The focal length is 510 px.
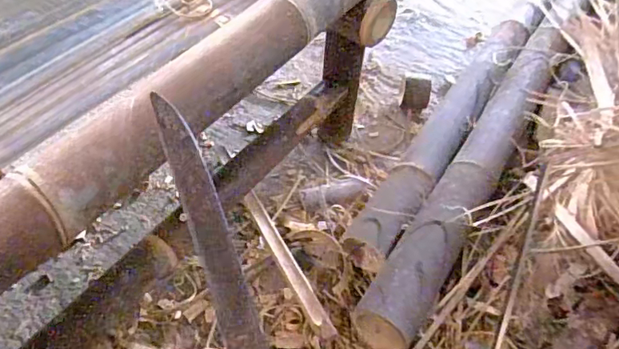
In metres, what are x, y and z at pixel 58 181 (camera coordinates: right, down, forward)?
(-0.215, 0.006, 0.411)

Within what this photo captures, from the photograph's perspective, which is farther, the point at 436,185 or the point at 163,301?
the point at 436,185

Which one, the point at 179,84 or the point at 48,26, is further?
the point at 48,26

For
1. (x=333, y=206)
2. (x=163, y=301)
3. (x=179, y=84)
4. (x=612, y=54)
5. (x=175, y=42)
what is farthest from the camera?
(x=612, y=54)

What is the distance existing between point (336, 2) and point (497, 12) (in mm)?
766

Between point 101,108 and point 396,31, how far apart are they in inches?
36.51

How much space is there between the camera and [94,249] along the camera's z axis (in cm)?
78.7

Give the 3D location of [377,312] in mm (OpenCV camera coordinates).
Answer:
(80, 172, 675)

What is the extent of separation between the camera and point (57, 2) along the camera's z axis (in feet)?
2.075

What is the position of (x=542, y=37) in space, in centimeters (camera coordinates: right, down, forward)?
(47.1, -28.6, 113.5)

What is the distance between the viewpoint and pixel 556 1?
1.189 meters

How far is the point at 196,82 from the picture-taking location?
51.5 centimetres

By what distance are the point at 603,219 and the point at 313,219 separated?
367mm

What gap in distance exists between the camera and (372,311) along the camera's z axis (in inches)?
26.69

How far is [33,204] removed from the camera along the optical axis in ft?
1.293

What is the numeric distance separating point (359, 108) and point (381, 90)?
0.255 feet

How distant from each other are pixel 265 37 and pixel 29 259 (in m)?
0.330

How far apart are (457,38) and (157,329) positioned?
3.059 feet

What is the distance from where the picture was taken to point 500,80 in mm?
1020

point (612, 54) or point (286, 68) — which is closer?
point (612, 54)

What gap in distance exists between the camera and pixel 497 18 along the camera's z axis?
4.152 feet

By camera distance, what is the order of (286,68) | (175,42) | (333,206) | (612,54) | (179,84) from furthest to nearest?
(286,68), (612,54), (333,206), (175,42), (179,84)

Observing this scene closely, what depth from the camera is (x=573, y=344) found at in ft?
2.353
